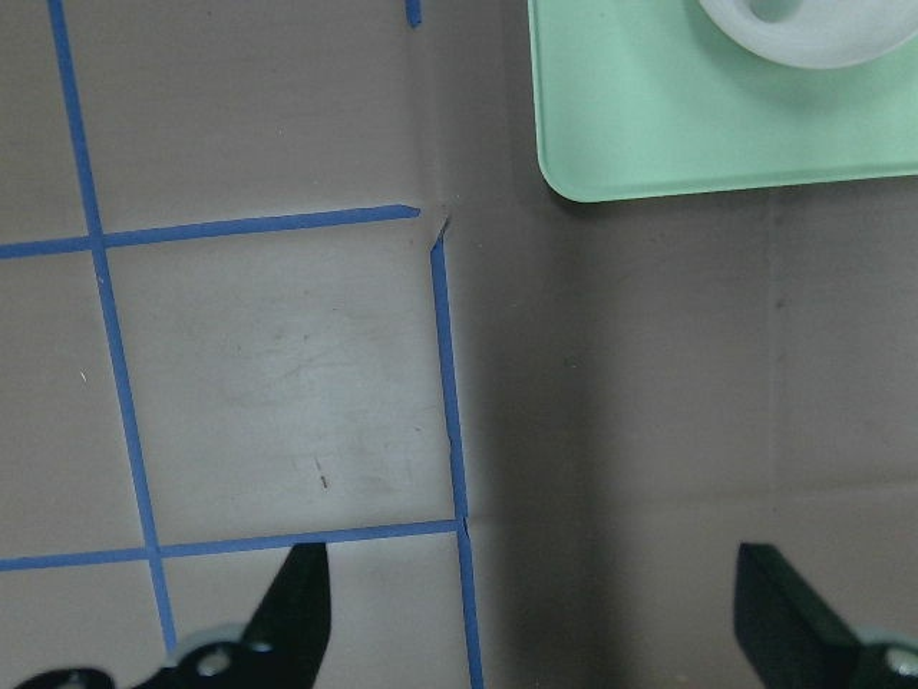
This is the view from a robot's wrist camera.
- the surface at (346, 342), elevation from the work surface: 0.0 cm
